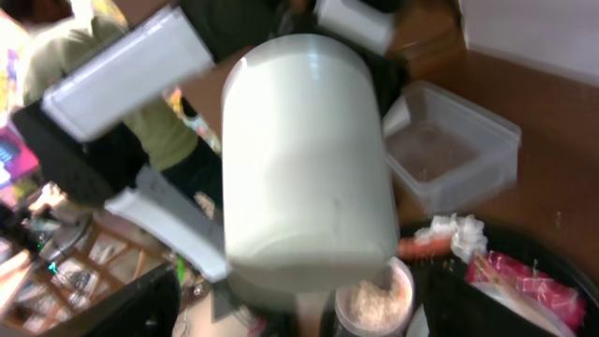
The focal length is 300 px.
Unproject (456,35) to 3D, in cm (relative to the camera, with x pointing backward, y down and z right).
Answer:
(-94.1, -41.4, 49.8)

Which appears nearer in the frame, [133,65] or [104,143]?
[133,65]

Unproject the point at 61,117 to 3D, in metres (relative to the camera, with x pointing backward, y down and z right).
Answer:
(-0.301, -0.050, -0.236)

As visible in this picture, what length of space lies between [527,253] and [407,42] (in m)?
0.72

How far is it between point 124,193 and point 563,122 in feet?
2.46

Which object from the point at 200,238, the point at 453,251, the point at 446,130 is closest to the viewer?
the point at 200,238

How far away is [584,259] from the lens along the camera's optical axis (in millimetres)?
400

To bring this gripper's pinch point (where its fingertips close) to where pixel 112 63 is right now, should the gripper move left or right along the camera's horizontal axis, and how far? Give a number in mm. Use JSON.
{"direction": "left", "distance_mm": 167}

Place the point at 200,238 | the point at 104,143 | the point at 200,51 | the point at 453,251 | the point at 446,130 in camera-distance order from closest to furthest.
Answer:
the point at 200,51 → the point at 104,143 → the point at 200,238 → the point at 453,251 → the point at 446,130

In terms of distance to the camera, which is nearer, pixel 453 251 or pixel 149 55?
pixel 149 55

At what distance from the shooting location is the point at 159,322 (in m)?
0.08

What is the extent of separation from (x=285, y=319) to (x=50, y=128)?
17.28 inches

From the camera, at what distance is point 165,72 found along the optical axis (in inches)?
10.95

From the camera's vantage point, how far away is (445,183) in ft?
1.61

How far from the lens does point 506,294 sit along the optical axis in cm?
40.6

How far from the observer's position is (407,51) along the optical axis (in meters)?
0.95

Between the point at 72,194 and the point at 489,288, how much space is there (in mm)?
547

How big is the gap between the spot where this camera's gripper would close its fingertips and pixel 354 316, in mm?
423

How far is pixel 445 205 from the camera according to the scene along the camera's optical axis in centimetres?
53.5

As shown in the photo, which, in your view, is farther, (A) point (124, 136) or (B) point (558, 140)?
(B) point (558, 140)

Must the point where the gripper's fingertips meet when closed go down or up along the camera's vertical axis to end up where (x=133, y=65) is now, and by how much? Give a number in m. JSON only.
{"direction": "up", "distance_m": 0.128}

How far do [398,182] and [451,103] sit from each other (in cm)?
19.8

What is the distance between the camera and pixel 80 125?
0.31 metres

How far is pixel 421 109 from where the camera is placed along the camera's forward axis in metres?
0.76

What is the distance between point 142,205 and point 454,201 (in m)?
0.49

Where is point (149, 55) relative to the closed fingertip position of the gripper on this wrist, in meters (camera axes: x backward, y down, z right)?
(-0.174, -0.135, -0.131)

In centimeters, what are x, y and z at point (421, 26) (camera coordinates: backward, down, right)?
(-91.4, -42.8, 37.9)
